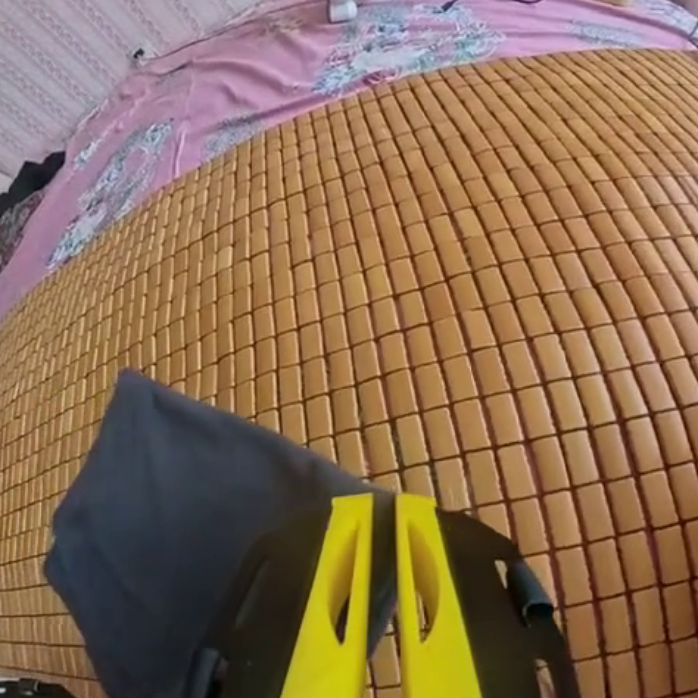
1. From where this photo was taken, how far away is the mat at 554,261?
Roughly 30.3 cm
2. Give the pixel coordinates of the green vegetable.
No green vegetable in view
